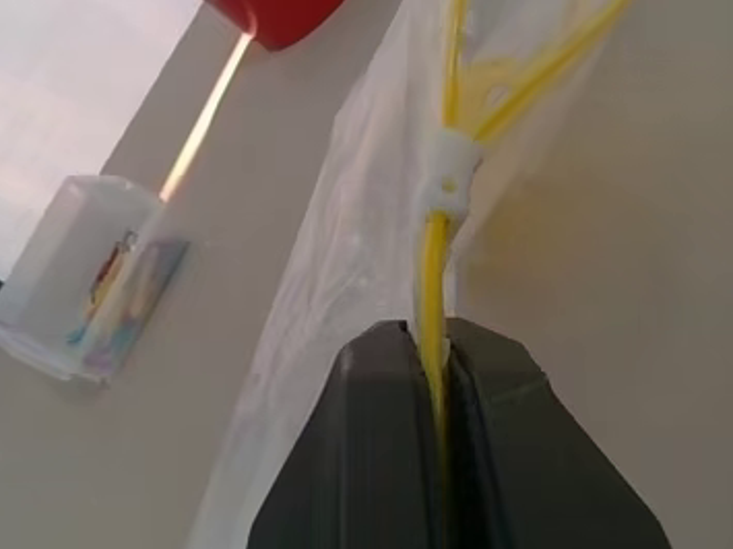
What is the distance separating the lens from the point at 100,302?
1.444 ft

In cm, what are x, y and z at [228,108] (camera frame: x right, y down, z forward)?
(-8.6, -10.2, 50.1)

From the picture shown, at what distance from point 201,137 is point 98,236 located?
0.09m

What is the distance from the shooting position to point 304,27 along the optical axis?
1.507 feet

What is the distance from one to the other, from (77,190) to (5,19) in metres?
0.38

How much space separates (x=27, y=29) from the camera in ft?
2.58

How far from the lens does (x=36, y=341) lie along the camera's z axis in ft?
1.47

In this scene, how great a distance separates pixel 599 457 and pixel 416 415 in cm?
1.6

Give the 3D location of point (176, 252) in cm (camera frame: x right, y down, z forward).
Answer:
(-10.3, -1.1, 43.9)

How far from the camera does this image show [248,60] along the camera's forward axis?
51.5 centimetres

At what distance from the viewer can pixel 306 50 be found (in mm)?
454

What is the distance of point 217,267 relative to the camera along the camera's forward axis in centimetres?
39.8

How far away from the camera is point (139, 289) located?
432 millimetres

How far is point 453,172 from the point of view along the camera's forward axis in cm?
9.7

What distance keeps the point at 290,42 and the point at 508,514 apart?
0.44 meters

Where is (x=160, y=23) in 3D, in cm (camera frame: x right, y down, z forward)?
(-21.8, -26.4, 84.9)
